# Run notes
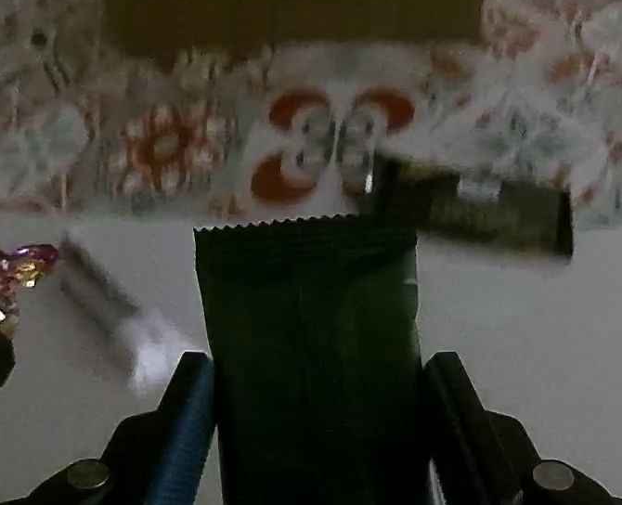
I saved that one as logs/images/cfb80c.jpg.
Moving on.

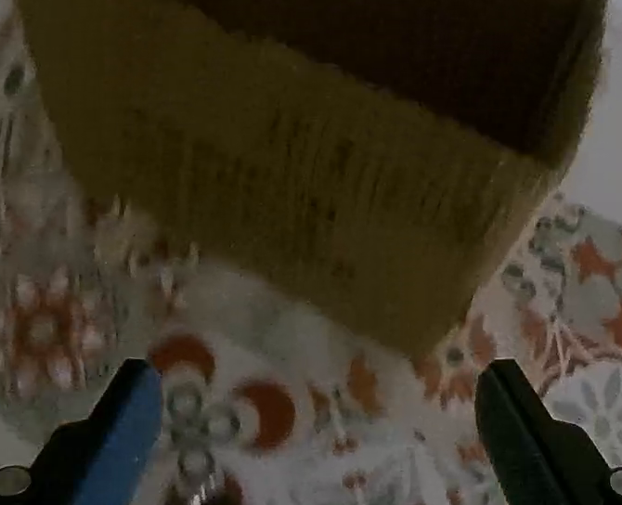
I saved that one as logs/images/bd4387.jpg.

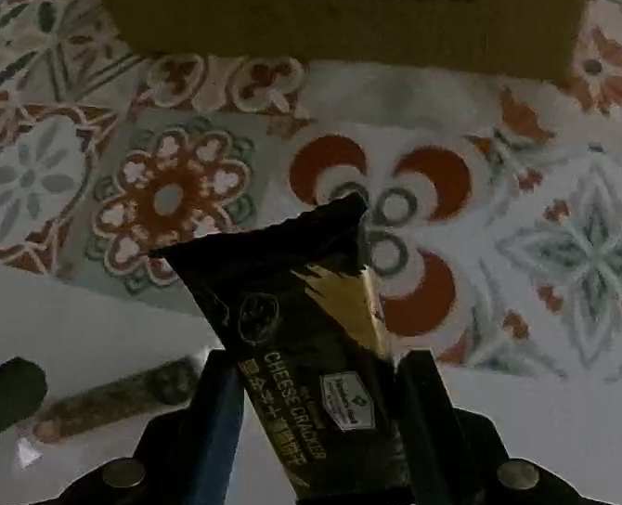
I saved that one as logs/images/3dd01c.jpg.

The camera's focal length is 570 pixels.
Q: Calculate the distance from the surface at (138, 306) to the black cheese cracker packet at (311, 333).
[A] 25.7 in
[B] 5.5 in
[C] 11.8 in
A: B
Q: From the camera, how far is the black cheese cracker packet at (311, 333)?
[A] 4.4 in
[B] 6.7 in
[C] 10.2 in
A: A
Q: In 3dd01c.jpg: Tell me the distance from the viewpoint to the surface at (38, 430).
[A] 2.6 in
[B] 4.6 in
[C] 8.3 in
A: C
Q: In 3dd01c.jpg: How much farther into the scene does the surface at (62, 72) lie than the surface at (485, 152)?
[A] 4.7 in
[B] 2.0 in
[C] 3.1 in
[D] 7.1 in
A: C
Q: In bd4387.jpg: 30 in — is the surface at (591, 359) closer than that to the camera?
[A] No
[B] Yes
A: B
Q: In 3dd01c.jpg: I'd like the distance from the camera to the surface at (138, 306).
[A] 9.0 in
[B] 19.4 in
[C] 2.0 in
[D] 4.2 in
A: A
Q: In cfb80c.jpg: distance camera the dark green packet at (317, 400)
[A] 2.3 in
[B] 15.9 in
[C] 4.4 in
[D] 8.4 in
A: C
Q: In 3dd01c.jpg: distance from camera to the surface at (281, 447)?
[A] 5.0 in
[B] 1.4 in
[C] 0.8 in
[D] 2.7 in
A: A
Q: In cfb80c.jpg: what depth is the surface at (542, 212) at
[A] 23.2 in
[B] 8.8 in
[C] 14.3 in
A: B
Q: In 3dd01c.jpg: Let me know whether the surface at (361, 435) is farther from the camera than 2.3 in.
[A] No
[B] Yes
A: B
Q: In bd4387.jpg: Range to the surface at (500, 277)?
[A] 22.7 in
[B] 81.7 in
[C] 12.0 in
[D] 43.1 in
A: C
